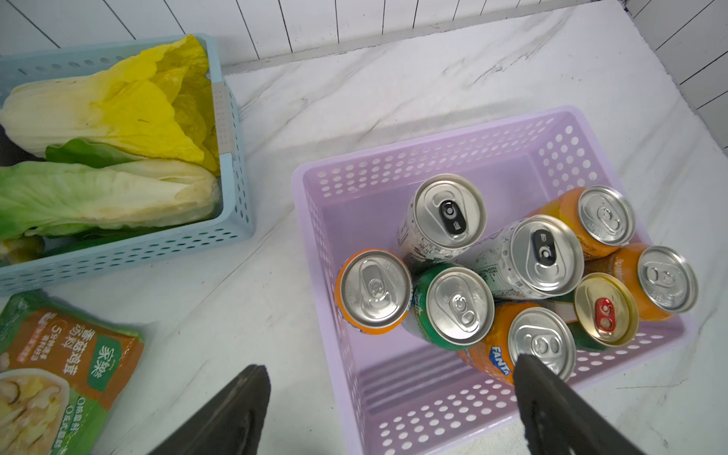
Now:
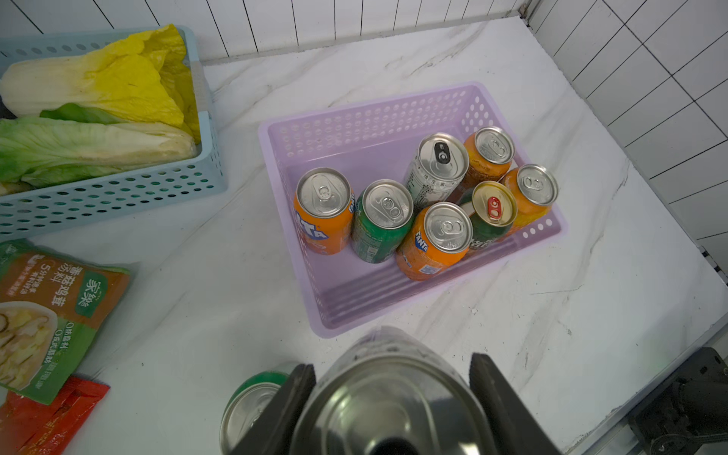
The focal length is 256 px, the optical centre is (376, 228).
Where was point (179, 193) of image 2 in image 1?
[198, 245]
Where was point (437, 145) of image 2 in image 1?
[537, 233]
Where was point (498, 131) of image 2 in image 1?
[613, 193]
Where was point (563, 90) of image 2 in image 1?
[672, 102]
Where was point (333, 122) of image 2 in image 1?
[382, 160]
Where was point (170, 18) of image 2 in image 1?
[192, 20]
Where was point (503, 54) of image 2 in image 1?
[595, 52]
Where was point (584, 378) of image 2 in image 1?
out of view
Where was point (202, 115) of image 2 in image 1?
[224, 157]
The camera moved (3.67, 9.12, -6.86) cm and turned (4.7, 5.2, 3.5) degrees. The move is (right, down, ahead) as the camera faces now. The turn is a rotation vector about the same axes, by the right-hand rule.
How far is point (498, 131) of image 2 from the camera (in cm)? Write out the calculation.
Same point in image 1: (613, 193)
Lens distortion: small
Corrected for the turn = (613, 193) rotated by (-4.7, -5.2, -3.5) degrees = (570, 203)
Shift in x = 570 - 498 = 72 px
Pixels from centre = 570 - 376 = 194 px
Depth = (focal length * move right - pixels from centre * move ahead) / shift = (256 * 3.67 - 194 * (-6.86)) / 72 = (939.52 - (-1330.84)) / 72 = 2270.36 / 72 = 31.5 cm
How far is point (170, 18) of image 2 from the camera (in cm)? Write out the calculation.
Same point in image 1: (192, 20)
Lens distortion: small, but non-square pixels can throw off triangulation
Estimated depth ~ 36.6 cm
